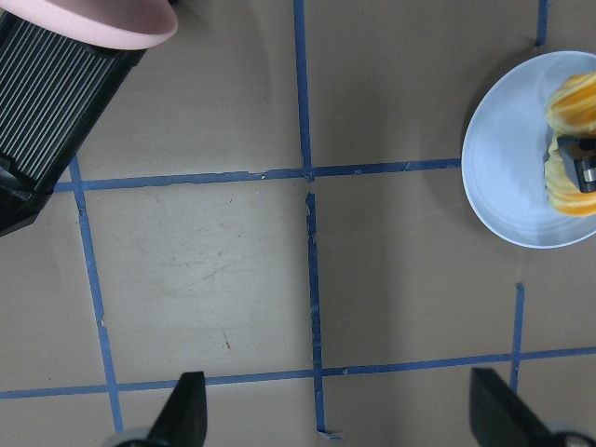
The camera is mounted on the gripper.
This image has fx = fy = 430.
For the point at (439, 71) versus the point at (213, 381), closer to the camera is the point at (439, 71).
The depth gap between the point at (23, 81) and the farther point at (6, 352) is 93mm.
As far as I can tell, the point at (176, 306) is 484mm from the camera.
The point at (331, 317) sits 497mm from the camera.
The distance from the camera to the point at (322, 205) is 466mm.
